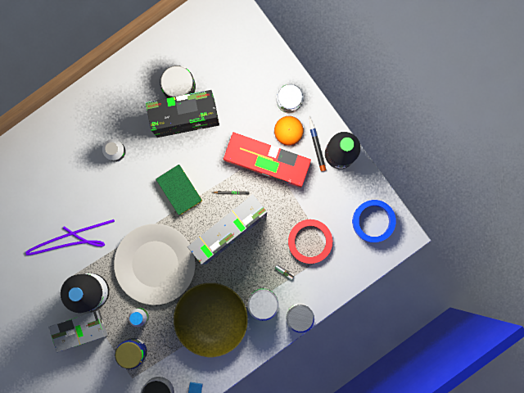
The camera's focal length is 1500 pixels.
- camera depth of the bottle at pixel 138,317: 3.51 metres
- range the box at pixel 78,331 to the jar at pixel 289,98: 0.75 metres
- the box at pixel 78,331 camera depth: 3.56 metres
- the can at pixel 300,318 camera distance: 3.51 metres
- lens-to-jar at pixel 289,98 distance: 3.56 metres
- the surface at 211,322 observed depth: 3.63 metres
- measured depth of the surface at 236,164: 3.64 metres
